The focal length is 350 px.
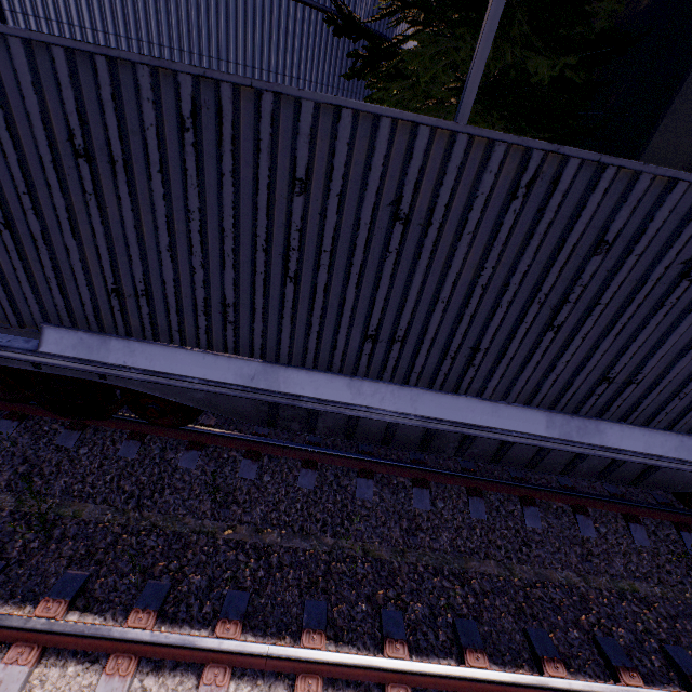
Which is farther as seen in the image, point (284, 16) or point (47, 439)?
point (284, 16)

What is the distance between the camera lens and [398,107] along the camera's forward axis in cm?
761

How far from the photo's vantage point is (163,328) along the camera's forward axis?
356cm

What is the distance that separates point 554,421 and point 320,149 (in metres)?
3.62

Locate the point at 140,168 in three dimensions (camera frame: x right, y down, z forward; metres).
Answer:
(-1.62, -1.40, 2.72)

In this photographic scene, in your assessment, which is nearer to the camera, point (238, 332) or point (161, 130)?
point (161, 130)

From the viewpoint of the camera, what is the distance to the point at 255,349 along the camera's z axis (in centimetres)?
362

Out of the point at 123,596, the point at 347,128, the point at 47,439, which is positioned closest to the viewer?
the point at 347,128

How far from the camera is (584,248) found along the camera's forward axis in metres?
2.89

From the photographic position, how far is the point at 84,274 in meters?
3.23

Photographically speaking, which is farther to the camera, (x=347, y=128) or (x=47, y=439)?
(x=47, y=439)

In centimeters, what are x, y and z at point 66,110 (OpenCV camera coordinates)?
(-202, -170, 250)

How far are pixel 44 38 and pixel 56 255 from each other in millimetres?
1641

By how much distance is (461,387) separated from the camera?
3758 mm

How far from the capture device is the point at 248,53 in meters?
7.50

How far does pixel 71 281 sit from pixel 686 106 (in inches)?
370

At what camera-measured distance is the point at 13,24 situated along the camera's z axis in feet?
20.7

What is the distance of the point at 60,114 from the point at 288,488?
4.24m

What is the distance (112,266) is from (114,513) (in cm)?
279

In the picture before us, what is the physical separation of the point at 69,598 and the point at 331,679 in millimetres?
2428

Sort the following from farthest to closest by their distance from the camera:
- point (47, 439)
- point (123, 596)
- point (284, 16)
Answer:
1. point (284, 16)
2. point (47, 439)
3. point (123, 596)

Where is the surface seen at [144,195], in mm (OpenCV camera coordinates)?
(-1653, -1236, 2836)

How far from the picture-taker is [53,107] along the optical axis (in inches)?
99.3
